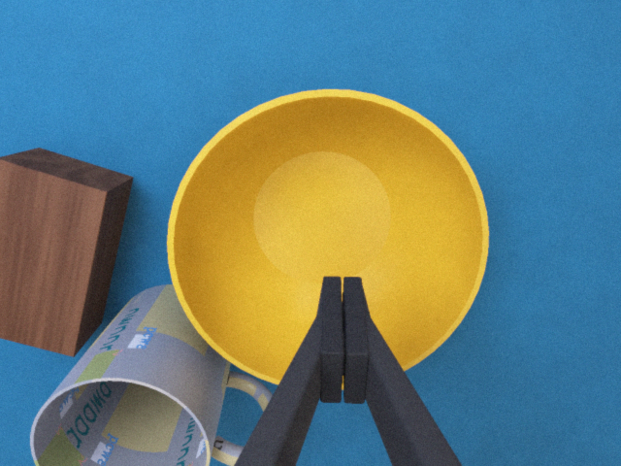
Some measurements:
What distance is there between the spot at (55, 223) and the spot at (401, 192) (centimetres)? 18.7 cm
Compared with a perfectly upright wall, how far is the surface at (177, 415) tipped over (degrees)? 1 degree
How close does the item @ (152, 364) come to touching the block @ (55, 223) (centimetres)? 0.8 cm
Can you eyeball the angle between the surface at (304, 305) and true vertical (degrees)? 42 degrees
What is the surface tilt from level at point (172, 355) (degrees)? 90 degrees
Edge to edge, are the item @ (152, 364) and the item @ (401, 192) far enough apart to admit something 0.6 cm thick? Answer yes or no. yes
